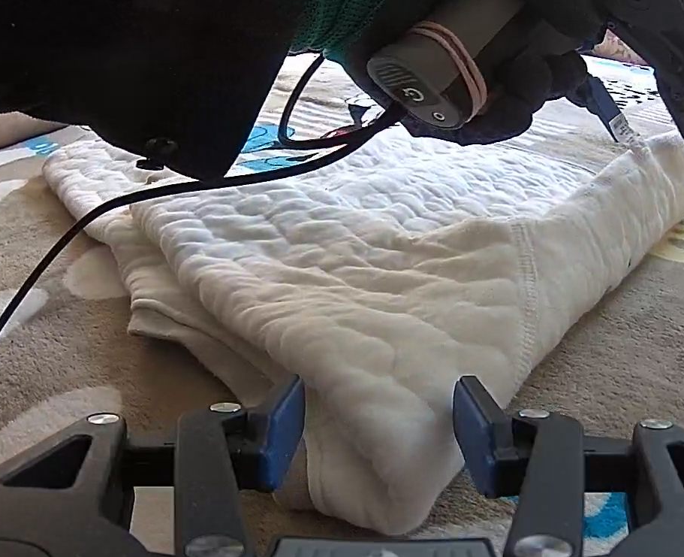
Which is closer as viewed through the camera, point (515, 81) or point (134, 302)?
point (515, 81)

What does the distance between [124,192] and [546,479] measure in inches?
13.95

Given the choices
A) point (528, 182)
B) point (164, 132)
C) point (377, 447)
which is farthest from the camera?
point (528, 182)

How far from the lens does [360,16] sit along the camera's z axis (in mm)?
183

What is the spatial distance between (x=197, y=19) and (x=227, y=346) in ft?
0.392

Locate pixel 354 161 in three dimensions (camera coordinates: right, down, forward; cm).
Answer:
(0.8, -8.2, 38.9)

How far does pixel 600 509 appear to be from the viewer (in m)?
0.144

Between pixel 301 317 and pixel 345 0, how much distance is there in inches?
4.33

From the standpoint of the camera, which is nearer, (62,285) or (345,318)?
(345,318)

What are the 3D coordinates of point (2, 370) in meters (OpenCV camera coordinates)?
(-0.159, 0.044, 0.225)

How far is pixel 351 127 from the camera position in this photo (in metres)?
0.550

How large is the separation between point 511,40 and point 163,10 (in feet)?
0.435

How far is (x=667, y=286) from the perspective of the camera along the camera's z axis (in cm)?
26.0

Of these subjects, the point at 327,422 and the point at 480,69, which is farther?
the point at 480,69

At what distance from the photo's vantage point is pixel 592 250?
23.2 centimetres

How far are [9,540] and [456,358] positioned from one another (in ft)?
0.462

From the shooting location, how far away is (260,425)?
3.95 inches

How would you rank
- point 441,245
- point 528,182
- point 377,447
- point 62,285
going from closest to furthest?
point 377,447 < point 441,245 < point 62,285 < point 528,182

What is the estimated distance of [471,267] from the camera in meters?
0.209

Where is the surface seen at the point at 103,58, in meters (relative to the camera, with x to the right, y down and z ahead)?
(-0.074, -0.066, 0.151)

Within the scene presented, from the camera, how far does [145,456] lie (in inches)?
3.41

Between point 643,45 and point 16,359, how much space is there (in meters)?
0.344

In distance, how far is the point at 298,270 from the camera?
22.0 cm
